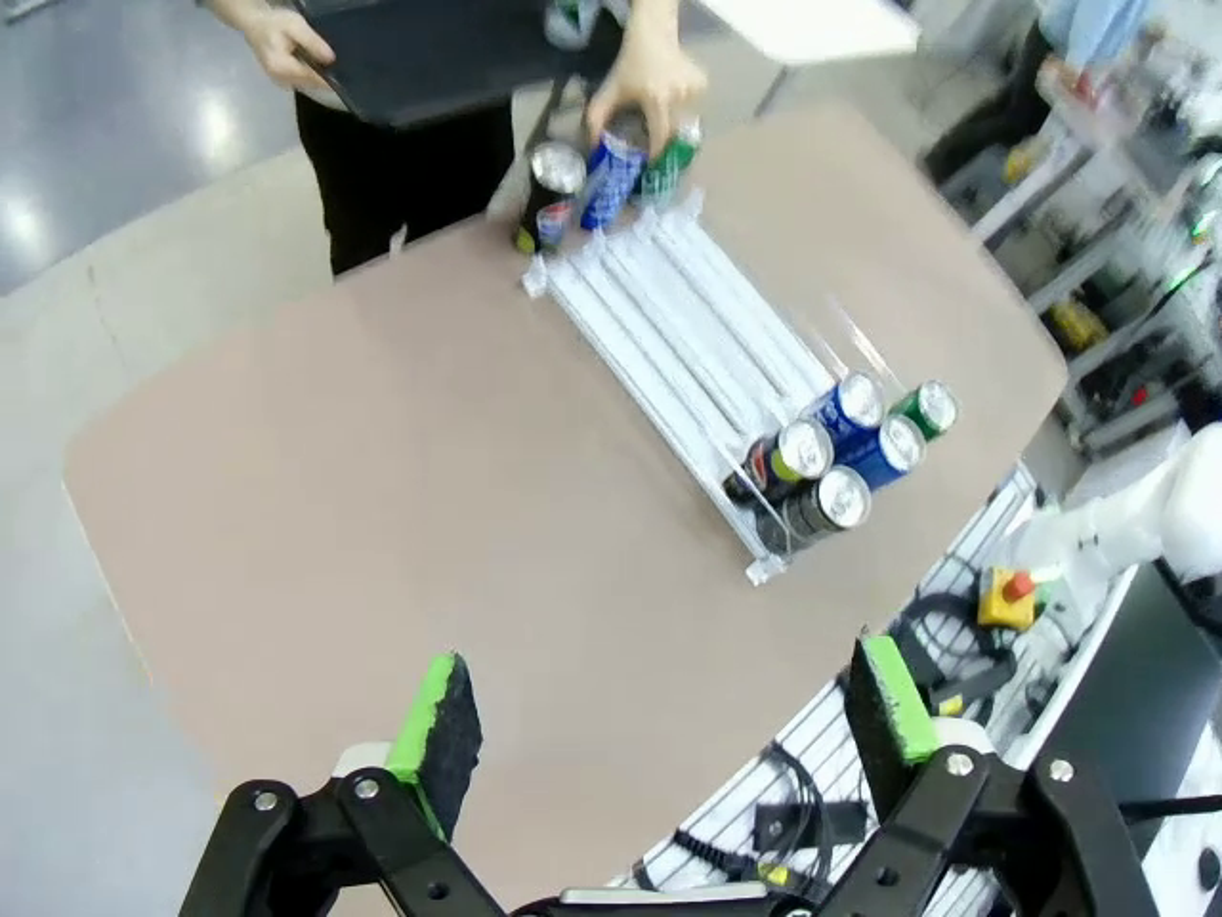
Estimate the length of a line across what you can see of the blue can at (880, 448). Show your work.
Actual span ≈ 4.6 cm
Edge pixels: (869, 432), (900, 476)
Span in the image = √((900 − 869)² + (476 − 432)²) = 54 px
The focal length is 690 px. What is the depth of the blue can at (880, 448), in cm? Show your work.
Depth = focal length × actual span ÷ span in the image = 690 × 4.6 ÷ 54 = 58.8 cm
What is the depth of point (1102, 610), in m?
0.90
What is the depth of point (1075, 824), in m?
0.07
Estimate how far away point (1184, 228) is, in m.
1.75
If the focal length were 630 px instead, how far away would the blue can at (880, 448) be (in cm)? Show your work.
Depth = focal length × actual span ÷ span in the image = 630 × 4.6 ÷ 54 = 53.7 cm
